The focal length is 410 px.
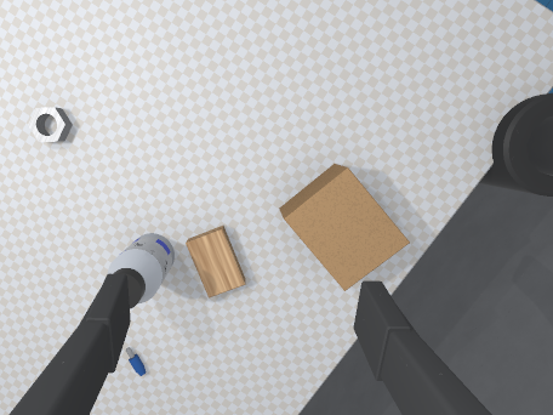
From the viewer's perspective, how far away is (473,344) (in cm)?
74.0

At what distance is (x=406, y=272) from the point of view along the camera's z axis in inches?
16.79

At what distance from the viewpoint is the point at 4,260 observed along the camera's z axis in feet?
1.297

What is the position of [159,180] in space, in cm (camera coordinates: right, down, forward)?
(-11.6, -2.7, 39.4)

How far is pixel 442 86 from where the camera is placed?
399 mm

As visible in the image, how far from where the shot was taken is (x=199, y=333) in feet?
1.387

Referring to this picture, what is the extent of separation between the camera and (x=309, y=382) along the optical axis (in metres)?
0.439

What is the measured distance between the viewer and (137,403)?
1.414ft

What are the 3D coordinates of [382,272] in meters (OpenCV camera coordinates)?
(0.100, 0.063, 0.425)

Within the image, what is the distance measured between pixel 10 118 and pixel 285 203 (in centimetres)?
28.5

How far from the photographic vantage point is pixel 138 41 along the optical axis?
371 mm
